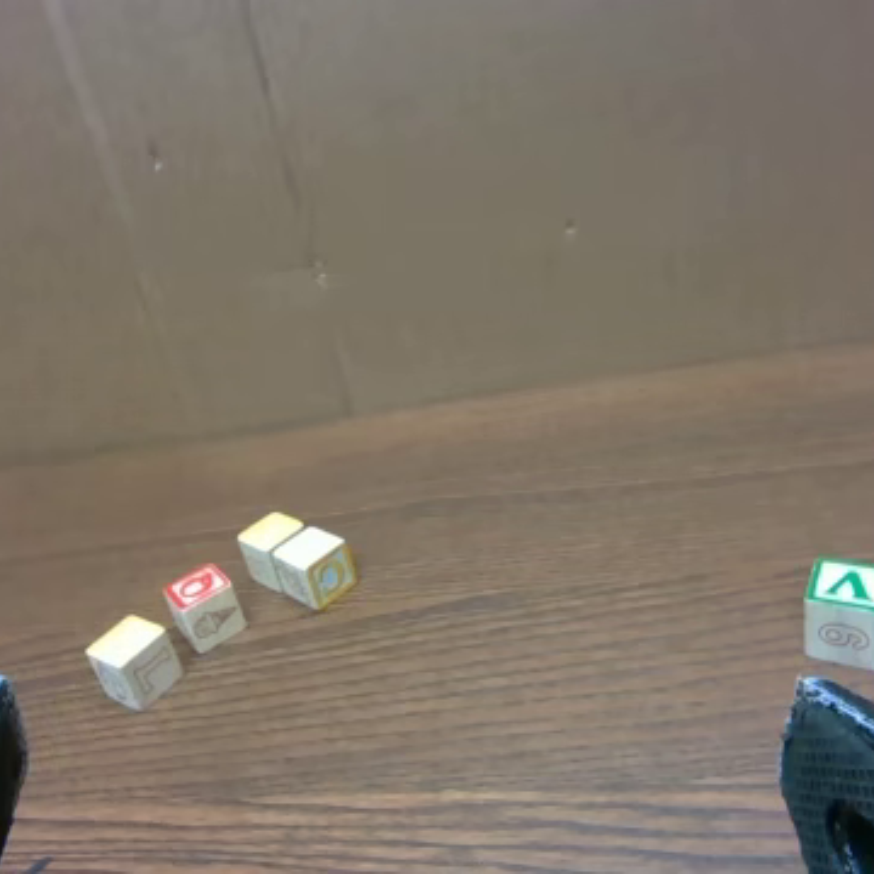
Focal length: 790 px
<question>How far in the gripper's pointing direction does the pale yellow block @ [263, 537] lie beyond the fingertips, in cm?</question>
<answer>31.7 cm</answer>
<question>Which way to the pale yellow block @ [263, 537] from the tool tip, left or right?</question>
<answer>Left</answer>
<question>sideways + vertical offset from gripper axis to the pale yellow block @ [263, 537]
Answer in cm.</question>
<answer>Left 8.0 cm and down 17.2 cm</answer>
